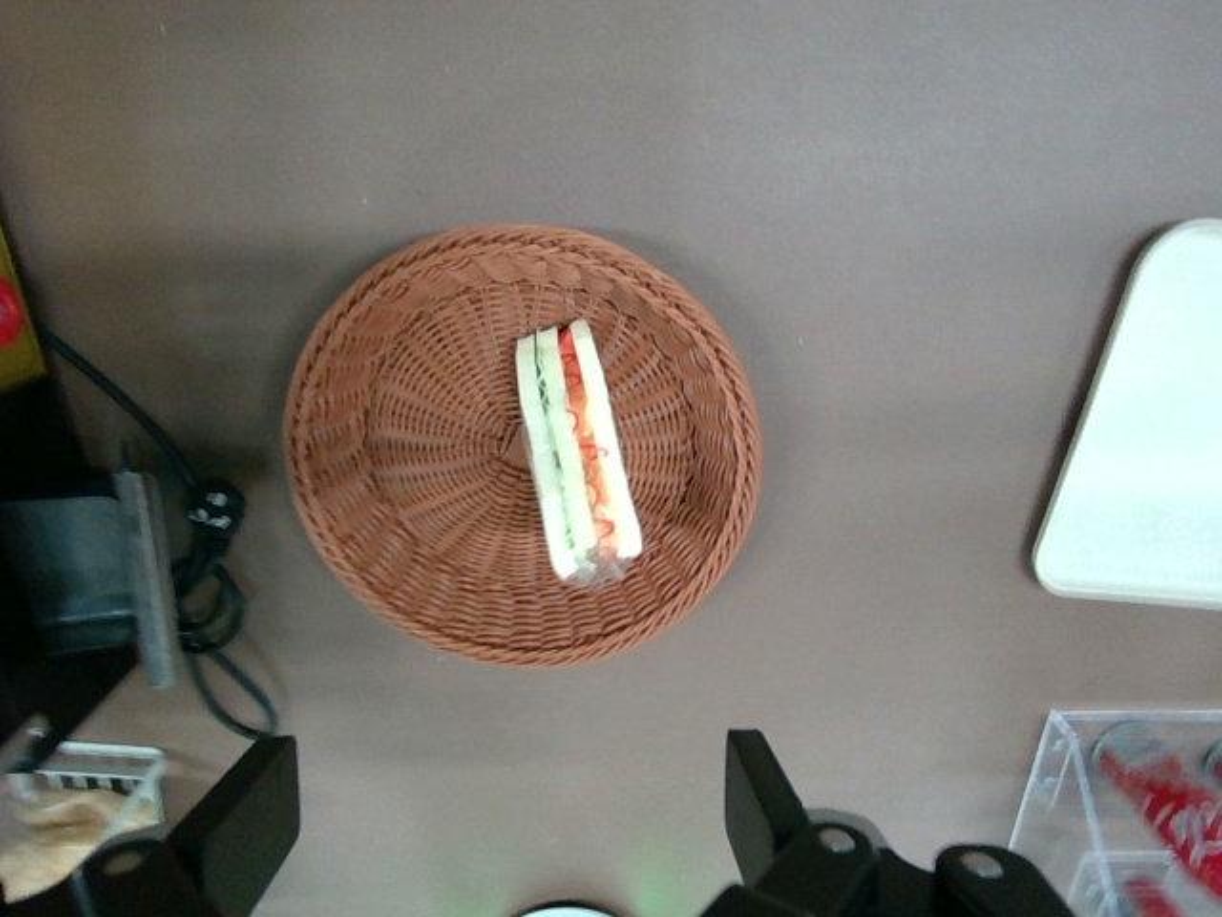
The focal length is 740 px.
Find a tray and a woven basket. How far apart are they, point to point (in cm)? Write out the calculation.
Tray: pixel (1146, 440), depth ≈ 50.6 cm
Woven basket: pixel (382, 459), depth ≈ 49.5 cm
Difference across the image ≈ 52.1 cm
Depth difference = 50.6 - 49.5 = 1.1 cm
Total distance = √(difference across the image² + depth difference²) = √(52.1² + 1.1²) = 52.1 cm
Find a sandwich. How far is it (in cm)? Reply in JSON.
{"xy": [577, 457], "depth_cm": 41.0}
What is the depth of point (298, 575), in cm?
54.3
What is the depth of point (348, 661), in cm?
57.3
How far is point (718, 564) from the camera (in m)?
0.479
